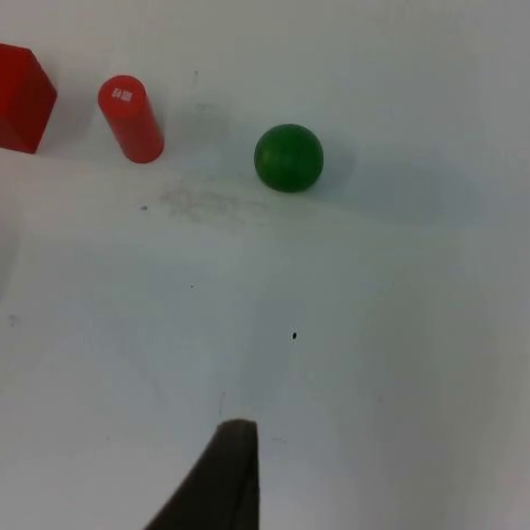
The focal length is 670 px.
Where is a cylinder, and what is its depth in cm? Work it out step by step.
Location: (125, 104)
Endpoints: (110, 128), (151, 111)
Size in pixels = √((151 − 110)² + (128 − 111)²) = 44 px
Real size ≈ 2.7 cm
Distance = focal length × real size ÷ size in pixels = 670 × 2.7 ÷ 44 = 41.1 cm
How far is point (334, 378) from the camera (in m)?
0.41
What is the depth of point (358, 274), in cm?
42.7
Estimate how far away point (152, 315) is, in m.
0.42
